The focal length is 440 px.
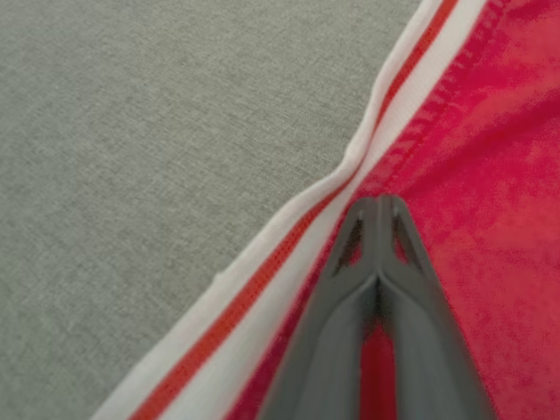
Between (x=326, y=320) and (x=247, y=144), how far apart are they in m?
0.099

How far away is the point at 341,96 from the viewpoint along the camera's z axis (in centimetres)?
16.0

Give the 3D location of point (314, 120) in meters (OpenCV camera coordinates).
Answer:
(0.013, -0.032, 0.157)

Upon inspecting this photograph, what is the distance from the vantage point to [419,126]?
105 millimetres

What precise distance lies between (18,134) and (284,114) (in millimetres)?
113

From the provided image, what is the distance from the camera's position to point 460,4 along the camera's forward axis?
102 mm

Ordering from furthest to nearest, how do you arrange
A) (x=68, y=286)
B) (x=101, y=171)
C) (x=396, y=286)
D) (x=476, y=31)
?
(x=101, y=171) → (x=68, y=286) → (x=476, y=31) → (x=396, y=286)

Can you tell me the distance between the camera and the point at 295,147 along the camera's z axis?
0.502ft

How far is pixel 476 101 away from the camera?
0.334 ft

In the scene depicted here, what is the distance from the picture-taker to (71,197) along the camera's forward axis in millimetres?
170

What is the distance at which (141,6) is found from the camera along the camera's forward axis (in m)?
0.231

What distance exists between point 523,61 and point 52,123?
0.592 feet

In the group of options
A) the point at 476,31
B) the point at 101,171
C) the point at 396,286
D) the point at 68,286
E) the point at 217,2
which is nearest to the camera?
the point at 396,286

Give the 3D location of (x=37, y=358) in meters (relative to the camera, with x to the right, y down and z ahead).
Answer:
(-0.069, 0.042, 0.143)

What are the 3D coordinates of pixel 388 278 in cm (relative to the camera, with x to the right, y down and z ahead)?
(1.9, 1.2, 7.5)

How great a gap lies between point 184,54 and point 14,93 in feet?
0.261

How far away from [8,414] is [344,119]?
0.432ft

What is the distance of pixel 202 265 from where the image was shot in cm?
13.9

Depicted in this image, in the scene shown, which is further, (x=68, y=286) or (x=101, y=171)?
(x=101, y=171)

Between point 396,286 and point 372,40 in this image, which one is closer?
point 396,286

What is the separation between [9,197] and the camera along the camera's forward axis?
0.179 meters

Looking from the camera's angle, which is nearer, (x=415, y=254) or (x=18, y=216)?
(x=415, y=254)

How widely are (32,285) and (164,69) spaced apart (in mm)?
96
